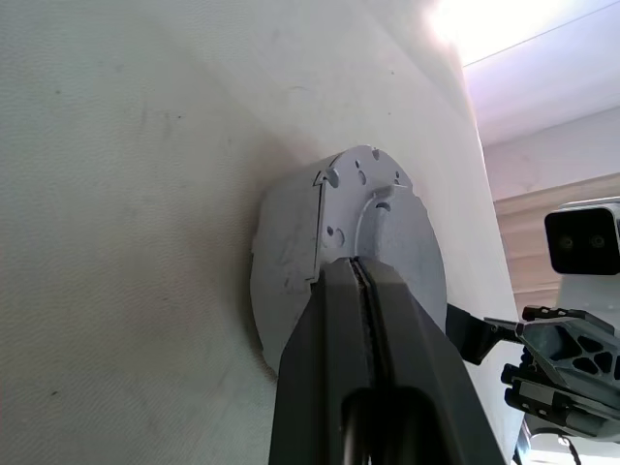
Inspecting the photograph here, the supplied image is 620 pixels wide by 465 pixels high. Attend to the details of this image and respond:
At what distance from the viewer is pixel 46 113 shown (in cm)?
8.6

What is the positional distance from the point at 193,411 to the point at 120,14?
114mm

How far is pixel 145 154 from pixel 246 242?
0.043 meters

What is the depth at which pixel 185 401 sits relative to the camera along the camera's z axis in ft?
0.330

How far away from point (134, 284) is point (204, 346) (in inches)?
1.08

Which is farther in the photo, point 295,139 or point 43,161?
point 295,139

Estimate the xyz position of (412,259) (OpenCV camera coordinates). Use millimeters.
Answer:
(34, 8, 131)

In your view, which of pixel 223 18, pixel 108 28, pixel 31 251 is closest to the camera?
pixel 31 251

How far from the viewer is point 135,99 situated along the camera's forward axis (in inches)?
4.18

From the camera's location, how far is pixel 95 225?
0.297ft

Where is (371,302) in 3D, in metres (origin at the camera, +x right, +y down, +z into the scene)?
(0.011, 0.013, 0.073)

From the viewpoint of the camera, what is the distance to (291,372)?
6.4 cm

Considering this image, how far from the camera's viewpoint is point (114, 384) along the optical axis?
0.087 m

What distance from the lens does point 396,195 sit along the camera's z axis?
0.426 feet

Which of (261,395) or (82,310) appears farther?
(261,395)

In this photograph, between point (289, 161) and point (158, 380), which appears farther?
point (289, 161)

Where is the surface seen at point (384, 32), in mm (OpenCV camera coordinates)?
(57, -168, 308)

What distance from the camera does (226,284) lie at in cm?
12.0

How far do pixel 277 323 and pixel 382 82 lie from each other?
0.750ft

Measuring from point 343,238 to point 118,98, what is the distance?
7.3cm

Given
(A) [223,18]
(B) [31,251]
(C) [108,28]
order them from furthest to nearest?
(A) [223,18], (C) [108,28], (B) [31,251]

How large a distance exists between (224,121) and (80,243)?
2.64 inches

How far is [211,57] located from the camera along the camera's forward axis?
13.5cm
